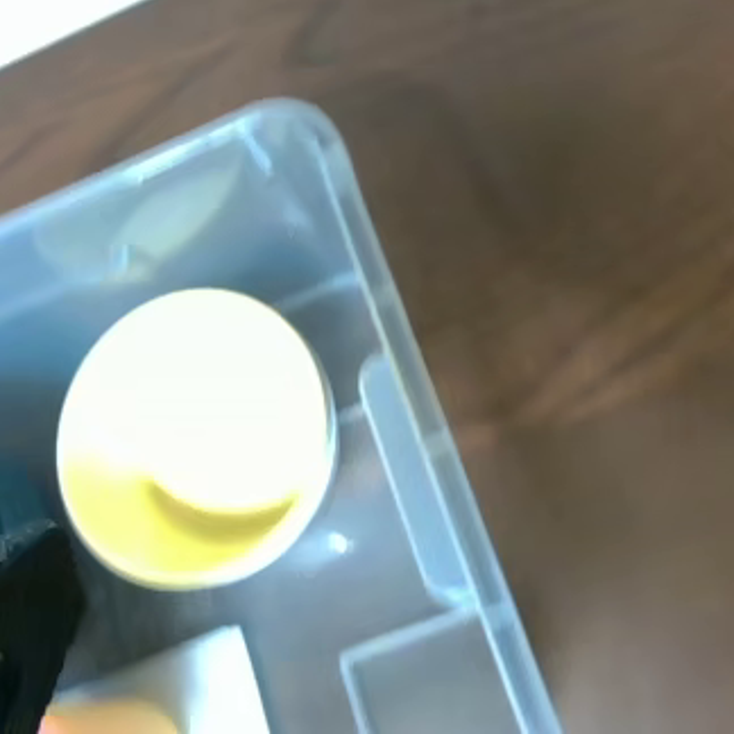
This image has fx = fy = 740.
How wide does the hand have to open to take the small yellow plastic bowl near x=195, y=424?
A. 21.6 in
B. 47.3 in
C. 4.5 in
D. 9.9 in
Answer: C. 4.5 in
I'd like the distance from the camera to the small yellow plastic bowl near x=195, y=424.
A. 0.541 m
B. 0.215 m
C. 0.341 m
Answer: C. 0.341 m
